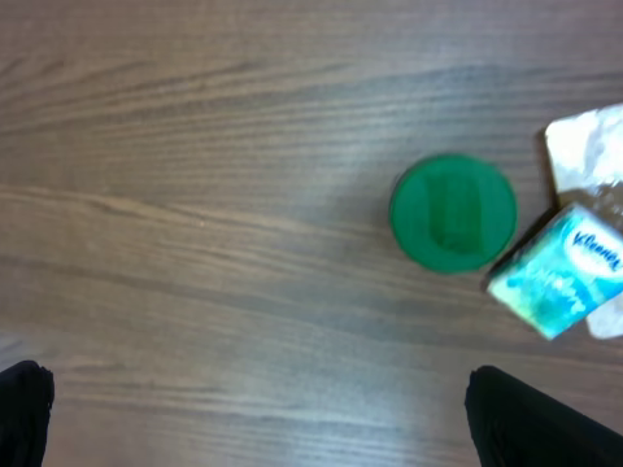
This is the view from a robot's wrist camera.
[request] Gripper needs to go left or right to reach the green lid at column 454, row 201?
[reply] right
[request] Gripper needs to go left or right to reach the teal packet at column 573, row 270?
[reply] right
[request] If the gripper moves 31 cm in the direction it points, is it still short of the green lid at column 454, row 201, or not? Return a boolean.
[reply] false
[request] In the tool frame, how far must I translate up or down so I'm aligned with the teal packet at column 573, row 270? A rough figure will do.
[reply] down by 0.06 m
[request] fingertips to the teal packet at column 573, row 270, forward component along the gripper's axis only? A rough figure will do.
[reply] 0.15 m
